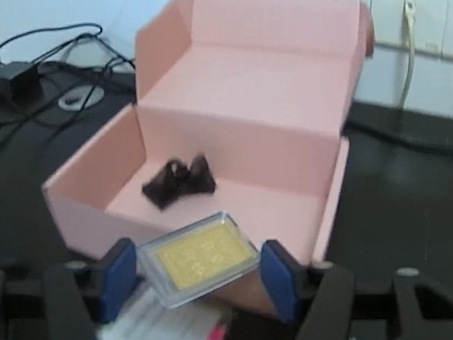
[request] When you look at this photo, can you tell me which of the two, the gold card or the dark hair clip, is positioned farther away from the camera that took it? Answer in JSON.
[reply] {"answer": "dark hair clip"}
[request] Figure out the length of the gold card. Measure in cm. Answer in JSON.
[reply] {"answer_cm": 4.3}
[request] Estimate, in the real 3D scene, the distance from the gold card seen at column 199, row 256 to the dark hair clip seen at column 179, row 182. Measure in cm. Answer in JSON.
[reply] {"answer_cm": 15.1}
